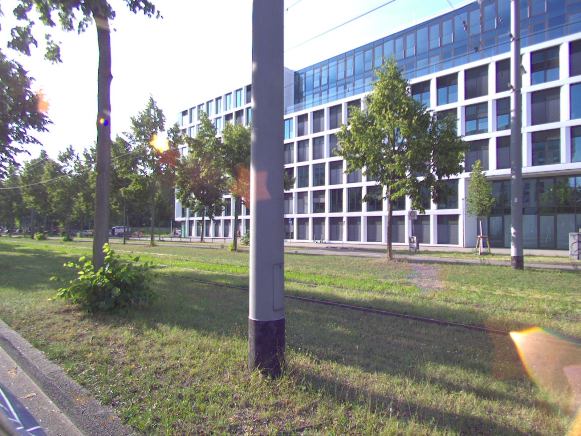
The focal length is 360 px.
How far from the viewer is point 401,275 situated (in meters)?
11.3

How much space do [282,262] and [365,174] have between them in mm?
5189

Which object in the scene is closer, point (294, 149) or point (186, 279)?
point (186, 279)

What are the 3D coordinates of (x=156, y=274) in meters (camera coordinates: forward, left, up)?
(11.55, 4.26, -1.75)

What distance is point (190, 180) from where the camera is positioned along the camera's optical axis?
4213cm

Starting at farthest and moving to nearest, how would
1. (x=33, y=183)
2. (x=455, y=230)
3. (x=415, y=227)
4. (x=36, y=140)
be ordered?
(x=33, y=183)
(x=415, y=227)
(x=455, y=230)
(x=36, y=140)

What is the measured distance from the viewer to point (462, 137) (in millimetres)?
12715

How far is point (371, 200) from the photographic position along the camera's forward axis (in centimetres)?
1550

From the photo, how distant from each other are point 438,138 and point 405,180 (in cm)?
210

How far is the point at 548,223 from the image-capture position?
105ft

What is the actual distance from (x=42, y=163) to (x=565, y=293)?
55.7 m

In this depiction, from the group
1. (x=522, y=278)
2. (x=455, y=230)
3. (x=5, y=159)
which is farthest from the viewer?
(x=455, y=230)

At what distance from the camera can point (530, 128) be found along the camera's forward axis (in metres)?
31.1

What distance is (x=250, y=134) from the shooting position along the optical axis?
3.26 m

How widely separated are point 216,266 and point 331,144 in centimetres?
3468

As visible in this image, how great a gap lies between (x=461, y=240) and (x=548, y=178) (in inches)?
351

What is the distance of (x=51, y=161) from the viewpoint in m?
40.4

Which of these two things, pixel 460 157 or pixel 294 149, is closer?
pixel 460 157

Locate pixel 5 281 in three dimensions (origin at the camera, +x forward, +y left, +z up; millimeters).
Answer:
(9175, 7190, -1544)

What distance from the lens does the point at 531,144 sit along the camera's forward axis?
3125 centimetres

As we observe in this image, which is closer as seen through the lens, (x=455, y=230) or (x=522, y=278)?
(x=522, y=278)

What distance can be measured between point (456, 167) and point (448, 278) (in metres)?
4.01

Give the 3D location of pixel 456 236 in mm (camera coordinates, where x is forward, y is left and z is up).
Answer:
(35263, -16161, -1789)
